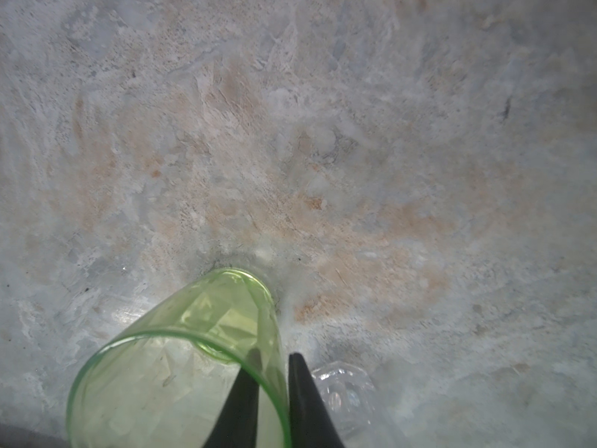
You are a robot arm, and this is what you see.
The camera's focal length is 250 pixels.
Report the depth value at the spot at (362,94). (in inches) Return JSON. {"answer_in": 5.3}
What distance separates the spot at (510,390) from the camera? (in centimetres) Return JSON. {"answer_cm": 16.8}
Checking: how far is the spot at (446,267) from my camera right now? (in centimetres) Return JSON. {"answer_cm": 15.3}
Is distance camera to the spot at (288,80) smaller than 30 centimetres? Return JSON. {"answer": true}
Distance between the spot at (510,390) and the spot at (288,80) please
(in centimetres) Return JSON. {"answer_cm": 21.7}
